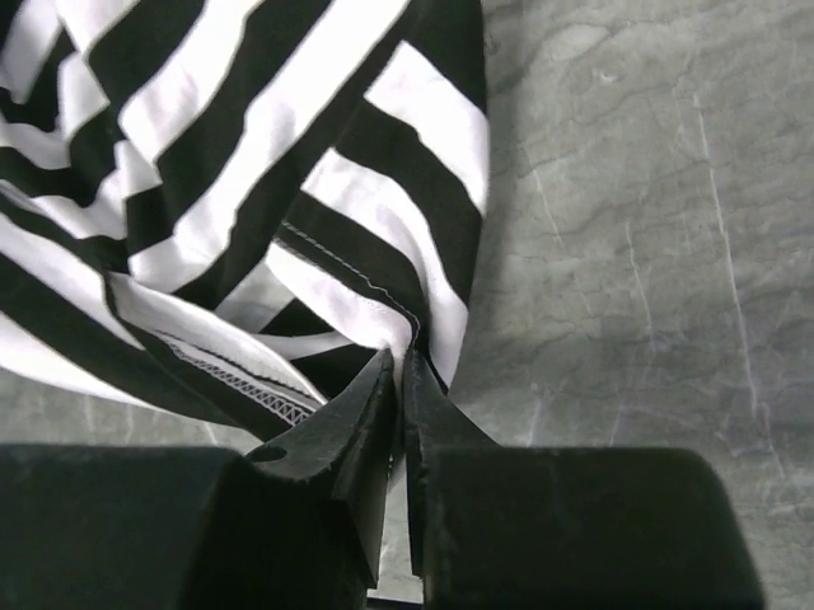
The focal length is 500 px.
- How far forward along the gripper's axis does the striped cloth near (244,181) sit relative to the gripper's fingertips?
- 6.2 cm.
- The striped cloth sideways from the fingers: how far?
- Left by 5.5 cm.
